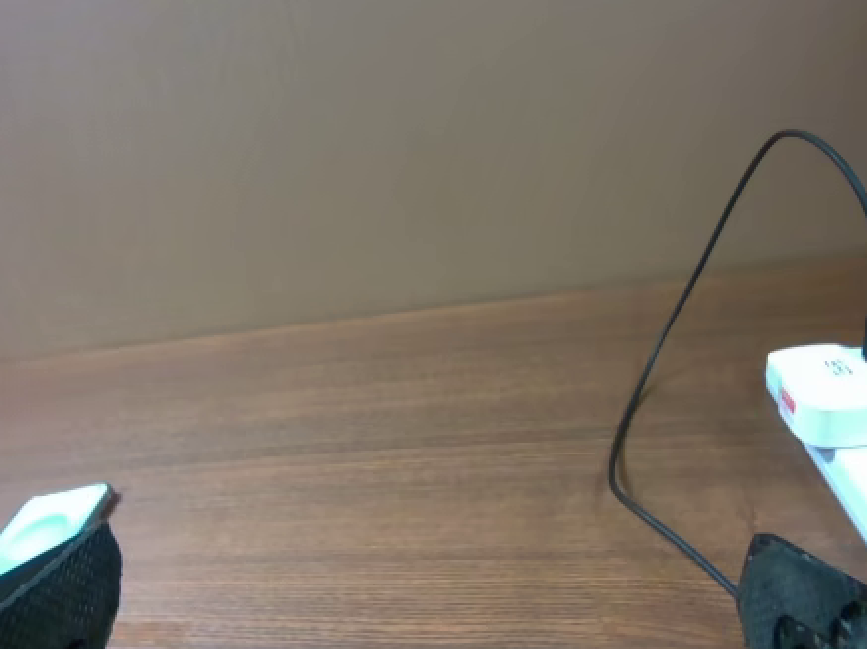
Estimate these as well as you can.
The TCP must translate sideways to align with the white adapter at x=854, y=401, by 20.5 centimetres to the right.
Seen from the camera, the white adapter at x=854, y=401 lies at a depth of 31.0 centimetres.
